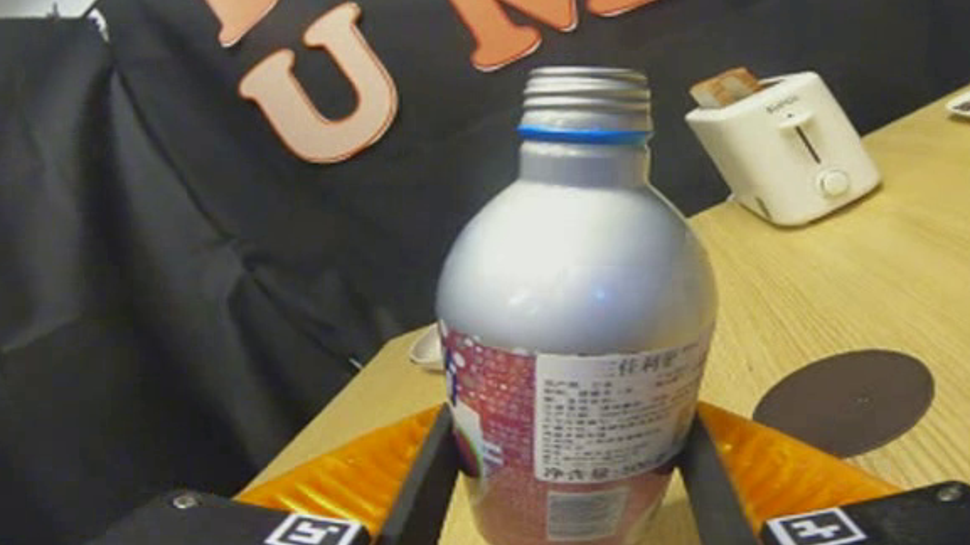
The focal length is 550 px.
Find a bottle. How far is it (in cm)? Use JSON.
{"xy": [578, 280], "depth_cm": 9.9}
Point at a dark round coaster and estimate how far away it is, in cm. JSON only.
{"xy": [847, 402], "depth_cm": 25.9}
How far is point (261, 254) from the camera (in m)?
1.00
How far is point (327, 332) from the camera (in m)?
1.04
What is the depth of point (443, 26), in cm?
81.5
